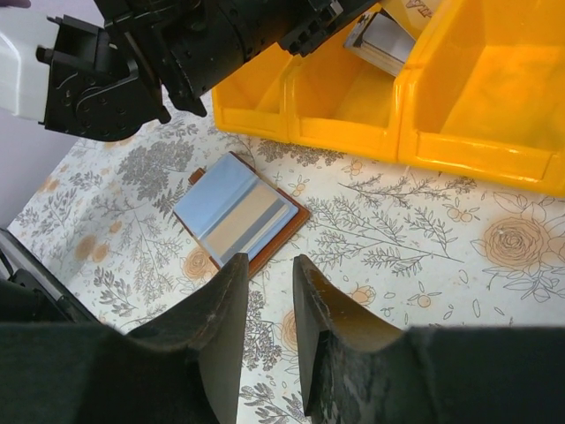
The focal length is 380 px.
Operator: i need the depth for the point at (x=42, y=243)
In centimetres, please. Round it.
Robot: Looks like 58 cm.
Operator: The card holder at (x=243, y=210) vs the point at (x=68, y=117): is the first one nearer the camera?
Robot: no
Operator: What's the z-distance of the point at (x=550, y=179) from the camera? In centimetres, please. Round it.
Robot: Depth: 25 cm.
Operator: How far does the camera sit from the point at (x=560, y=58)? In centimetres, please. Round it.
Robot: Approximately 34 cm.
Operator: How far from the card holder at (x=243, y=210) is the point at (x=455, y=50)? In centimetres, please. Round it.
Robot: Somewhere around 25 cm.
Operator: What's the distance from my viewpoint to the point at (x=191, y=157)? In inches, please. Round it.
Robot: The depth is 20 in.
